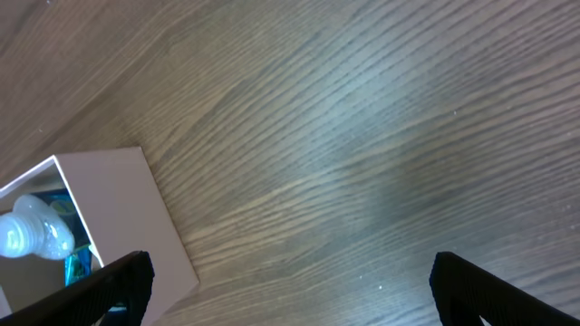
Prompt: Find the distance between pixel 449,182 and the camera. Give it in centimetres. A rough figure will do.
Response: 26cm

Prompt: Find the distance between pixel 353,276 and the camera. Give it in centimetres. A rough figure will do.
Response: 30cm

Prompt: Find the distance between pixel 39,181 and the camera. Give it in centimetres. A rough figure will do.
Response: 32cm

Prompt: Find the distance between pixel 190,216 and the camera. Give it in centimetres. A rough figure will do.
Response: 35cm

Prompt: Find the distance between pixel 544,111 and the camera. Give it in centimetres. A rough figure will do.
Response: 24cm

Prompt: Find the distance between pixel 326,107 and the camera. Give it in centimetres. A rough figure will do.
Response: 29cm

